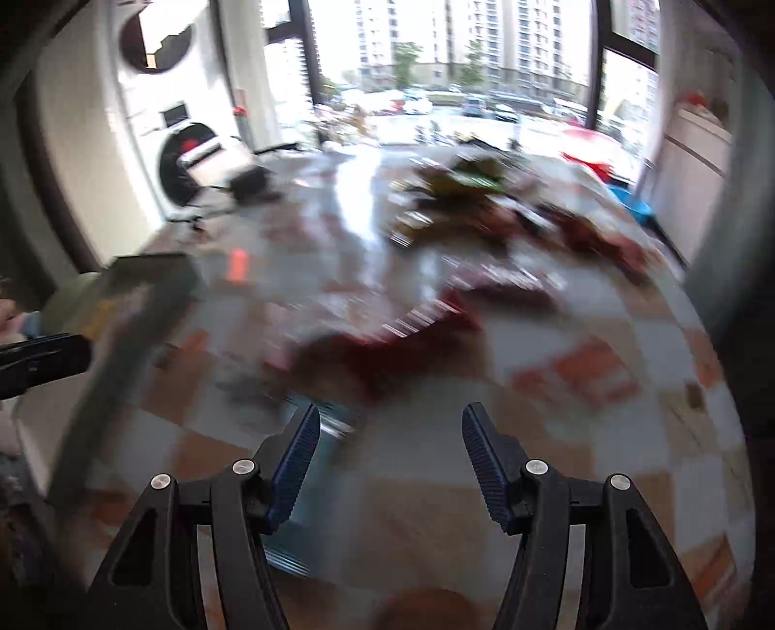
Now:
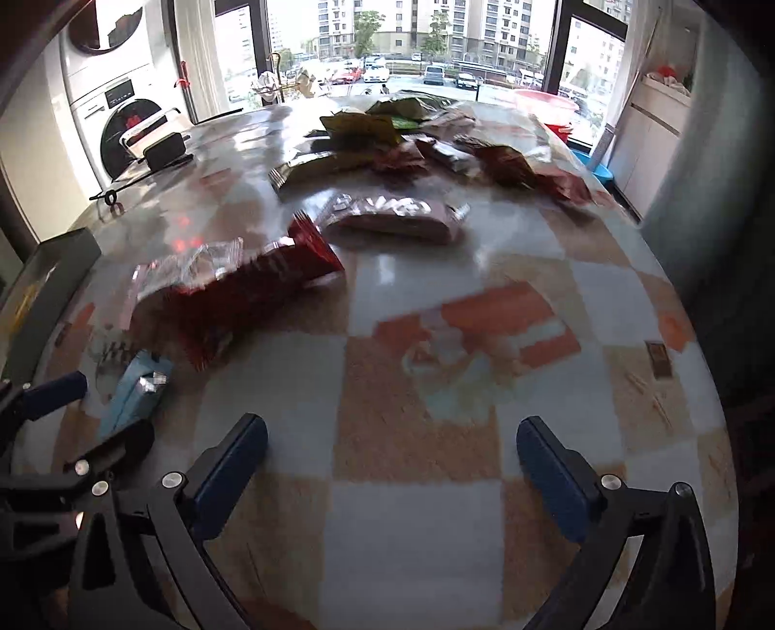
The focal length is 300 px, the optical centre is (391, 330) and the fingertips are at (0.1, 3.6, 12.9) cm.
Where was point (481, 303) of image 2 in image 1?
[577, 358]
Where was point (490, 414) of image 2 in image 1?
[586, 436]
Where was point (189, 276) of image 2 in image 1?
[350, 326]
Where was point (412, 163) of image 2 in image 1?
[507, 229]
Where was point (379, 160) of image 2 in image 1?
[479, 225]
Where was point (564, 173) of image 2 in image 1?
[627, 241]
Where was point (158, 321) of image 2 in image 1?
[315, 362]
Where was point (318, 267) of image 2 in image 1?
[463, 328]
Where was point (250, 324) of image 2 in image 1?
[410, 371]
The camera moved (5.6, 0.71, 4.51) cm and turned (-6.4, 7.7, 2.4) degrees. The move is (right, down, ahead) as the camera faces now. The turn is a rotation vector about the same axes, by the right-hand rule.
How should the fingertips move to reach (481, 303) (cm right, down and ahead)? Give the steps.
Same point in image 1: (577, 358)
Lens distortion: too large to triangulate
Depth by eye ≈ 14.6 cm
Right of the camera ≈ 4.6 cm
Down from the camera ≈ -1.4 cm
From the fingertips = (right, down, depth) - fingertips = (4.6, -1.4, 14.6) - (0.1, 3.6, 12.9) = (4.5, -5.0, 1.7) cm
Between the fingers? no
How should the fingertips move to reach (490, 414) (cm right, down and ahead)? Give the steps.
Same point in image 1: (586, 436)
Lens distortion: too large to triangulate
Depth by eye ≈ 11.4 cm
Right of the camera ≈ 4.1 cm
Down from the camera ≈ 3.4 cm
From the fingertips = (right, down, depth) - fingertips = (4.1, 3.4, 11.4) - (0.1, 3.6, 12.9) = (4.0, -0.2, -1.5) cm
Between the fingers? maybe
